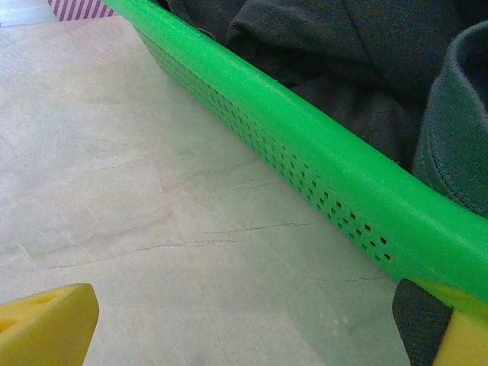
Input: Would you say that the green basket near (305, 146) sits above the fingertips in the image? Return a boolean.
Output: true
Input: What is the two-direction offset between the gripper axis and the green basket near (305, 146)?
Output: 1.9 centimetres to the right, 4.2 centimetres up
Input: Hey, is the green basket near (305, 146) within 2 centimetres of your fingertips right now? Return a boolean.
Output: false
